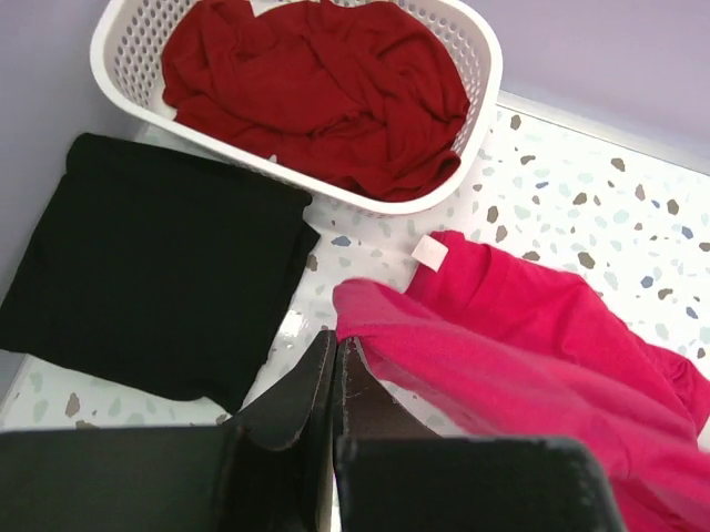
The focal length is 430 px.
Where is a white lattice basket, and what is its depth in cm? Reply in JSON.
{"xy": [134, 28], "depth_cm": 40.8}
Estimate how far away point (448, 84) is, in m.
0.437
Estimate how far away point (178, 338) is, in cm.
38.9
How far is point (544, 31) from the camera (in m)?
0.435
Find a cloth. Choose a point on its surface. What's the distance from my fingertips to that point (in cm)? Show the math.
Where the fingertips would meet: at (338, 341), depth ≈ 14.8 cm
Cloth: at (351, 93), depth ≈ 41.3 cm
Ahead = object depth - fingertip depth = 41.3 - 14.8 = 26.5 cm
Right of the fingertips ≈ -0.2 cm
Down from the fingertips ≈ -19.3 cm
Distance = √(ahead² + right² + down²) = √(26.5² + (-0.2)² + (-19.3)²) = 32.8 cm
